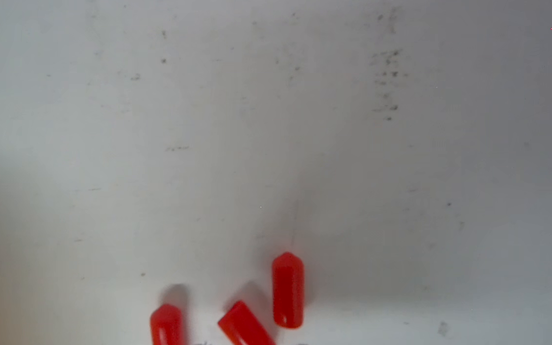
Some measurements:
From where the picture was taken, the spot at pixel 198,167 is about 12.7 cm away.
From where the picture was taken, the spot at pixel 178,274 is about 12.6 cm away.
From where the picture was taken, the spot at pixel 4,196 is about 12.4 cm away.
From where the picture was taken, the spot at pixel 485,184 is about 13.0 cm away.
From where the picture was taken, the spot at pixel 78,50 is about 12.5 cm away.
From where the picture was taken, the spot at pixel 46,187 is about 12.5 cm away.
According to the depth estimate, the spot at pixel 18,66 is 12.5 cm from the camera.
